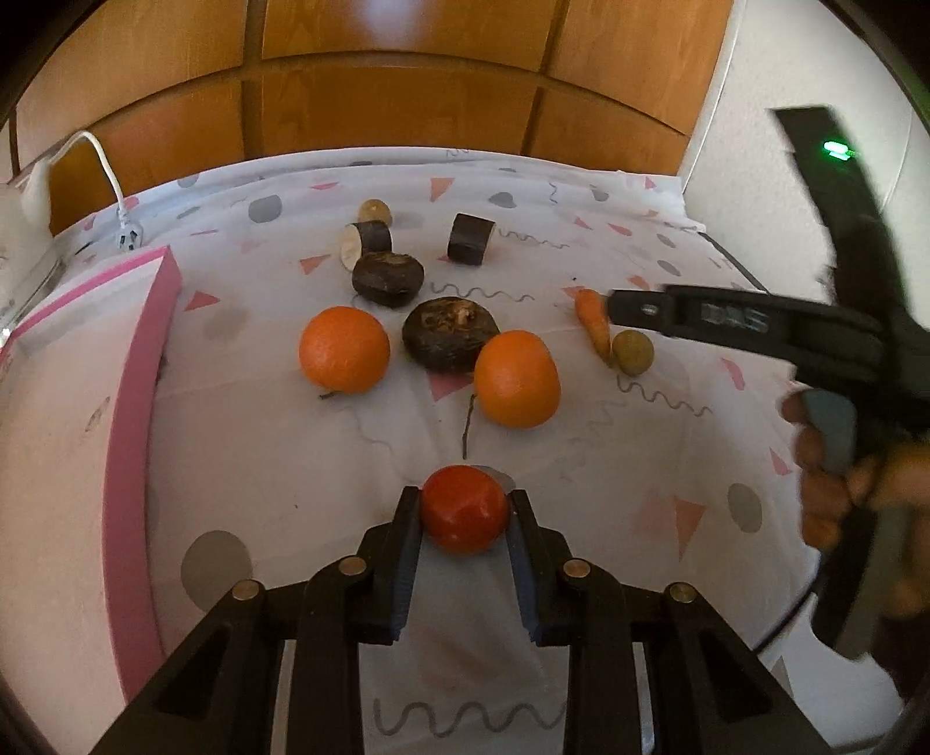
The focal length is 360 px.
Looking from the bottom of the picture upward, is the red tomato at 463,504 seen later than the carrot at 589,302?
Answer: no
Suppose the carrot at 589,302 and the red tomato at 463,504 traded spots. Would the carrot at 589,302 then be nearer the camera than the red tomato at 463,504?
Answer: yes
In a coordinate system for this image where y increases upward, would the carrot at 589,302 get a higher y value than the red tomato at 463,504?
Answer: yes
